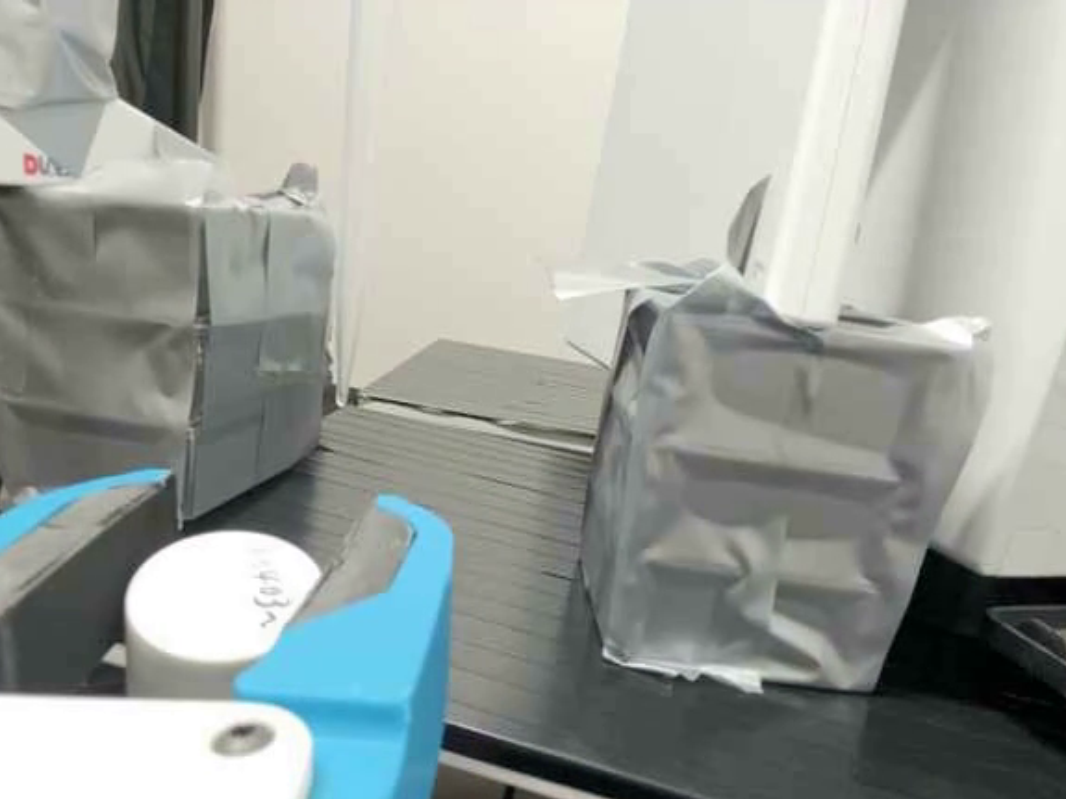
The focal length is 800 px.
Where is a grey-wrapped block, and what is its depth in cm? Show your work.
Pixel: (779, 458)
Edges: (732, 682), (810, 331)
Size in pixels = sqrt((810 - 732)^2 + (682 - 331)^2) = 360 px
Physical size: about 11.0 cm
Distance = focal length * physical size / size in pixels = 800 * 11.0 / 360 = 24.4 cm
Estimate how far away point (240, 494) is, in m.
0.33
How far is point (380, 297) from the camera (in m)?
1.11
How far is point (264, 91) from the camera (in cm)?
108.9
